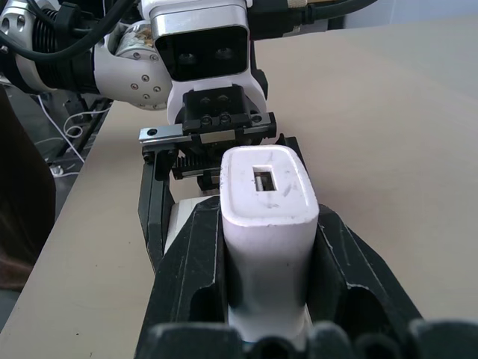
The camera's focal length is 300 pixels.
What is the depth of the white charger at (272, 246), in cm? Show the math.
Actual size ≈ 2.0 cm
Edges: (226, 246), (313, 246)
Size in the image = 313 - 226 = 87 px
Distance = focal length · actual size / size in the image = 300 · 2.0 / 87 = 6.9 cm
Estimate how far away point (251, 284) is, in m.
0.072
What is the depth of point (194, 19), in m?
0.127
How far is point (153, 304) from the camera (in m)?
0.056
